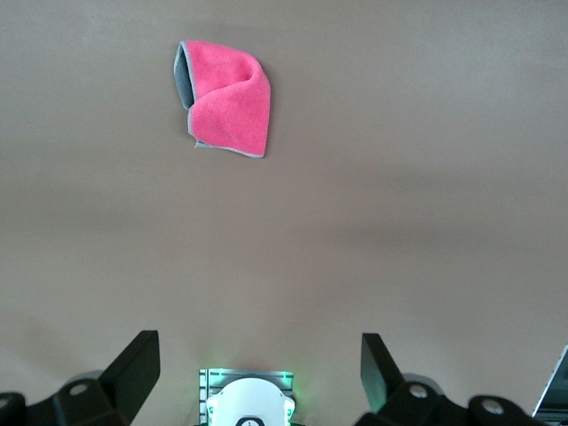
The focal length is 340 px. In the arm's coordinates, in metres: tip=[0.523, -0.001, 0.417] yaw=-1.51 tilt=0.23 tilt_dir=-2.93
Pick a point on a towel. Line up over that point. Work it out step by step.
Towel: at (222, 83)
Going straight down, the gripper lands at: (267, 165)
Error right in the picture ≈ -0.064 m
Error up in the picture ≈ 0.125 m
Picture right, in the arm's axes = (cos(yaw), sin(yaw)) = (cos(-1.51), sin(-1.51)) = (0.061, -0.998)
Picture up, in the arm's axes = (-sin(yaw), cos(yaw)) = (0.998, 0.061)
Move = error right × picture right + error up × picture up = -0.064 × (0.061, -0.998) + 0.125 × (0.998, 0.061) = (0.121, 0.071) m
Target = tip + move = (0.523, -0.001) + (0.121, 0.071) = (0.644, 0.070) m
Distance to move = √(0.121² + 0.071²) = 0.140 m
Lined up already (within 0.02 m)? 0.140 ≥ 0.02, so no
